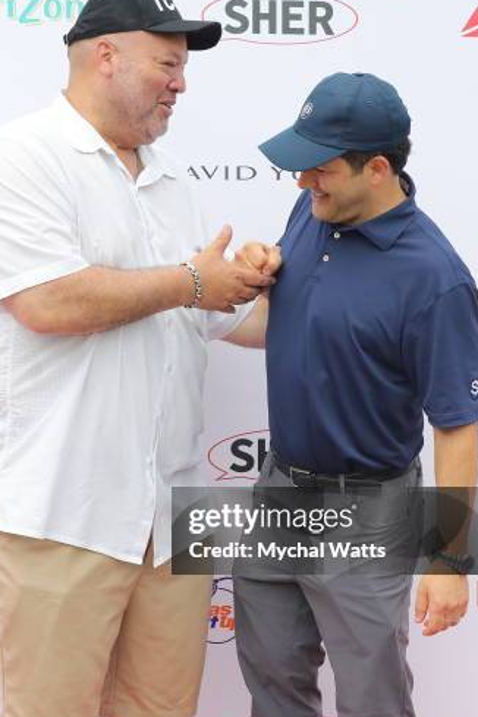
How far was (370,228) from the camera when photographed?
223 centimetres

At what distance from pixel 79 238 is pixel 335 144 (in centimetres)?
49

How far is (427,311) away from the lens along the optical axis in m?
2.14

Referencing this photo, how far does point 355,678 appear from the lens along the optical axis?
2.25 m

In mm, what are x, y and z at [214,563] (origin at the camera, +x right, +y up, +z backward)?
(-50, -425, -2516)

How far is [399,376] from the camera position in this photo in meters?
2.23

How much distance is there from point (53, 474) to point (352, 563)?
22.8 inches

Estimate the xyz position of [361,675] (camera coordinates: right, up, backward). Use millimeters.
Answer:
(226, -585, -2245)

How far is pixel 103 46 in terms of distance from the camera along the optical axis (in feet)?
7.37

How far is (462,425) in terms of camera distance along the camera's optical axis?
7.08ft

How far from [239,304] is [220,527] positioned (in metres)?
0.50

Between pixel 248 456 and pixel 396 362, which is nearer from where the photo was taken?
pixel 396 362

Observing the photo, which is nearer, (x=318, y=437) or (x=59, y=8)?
(x=318, y=437)

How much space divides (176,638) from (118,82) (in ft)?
3.52

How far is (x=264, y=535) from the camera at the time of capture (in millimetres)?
2398

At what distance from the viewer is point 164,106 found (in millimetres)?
2300

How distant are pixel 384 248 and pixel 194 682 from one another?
0.95m

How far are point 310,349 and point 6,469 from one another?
591mm

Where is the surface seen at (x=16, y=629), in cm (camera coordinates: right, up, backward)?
(-41, -49, -222)

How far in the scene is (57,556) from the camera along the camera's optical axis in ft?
7.23

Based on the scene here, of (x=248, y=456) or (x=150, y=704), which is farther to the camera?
(x=248, y=456)
